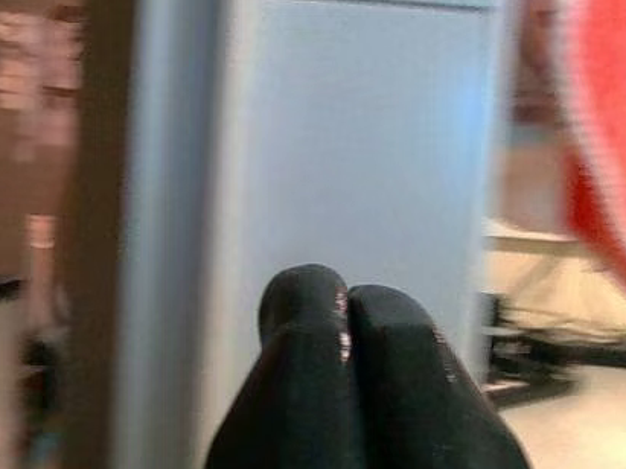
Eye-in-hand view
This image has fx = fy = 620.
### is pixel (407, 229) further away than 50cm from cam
No

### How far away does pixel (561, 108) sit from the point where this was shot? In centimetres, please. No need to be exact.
Roughly 47cm

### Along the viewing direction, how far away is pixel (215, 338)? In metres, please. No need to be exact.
Roughly 0.31m

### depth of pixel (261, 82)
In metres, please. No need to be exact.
Roughly 0.29m

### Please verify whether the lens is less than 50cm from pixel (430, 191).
Yes

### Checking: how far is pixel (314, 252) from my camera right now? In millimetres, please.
Roughly 307mm

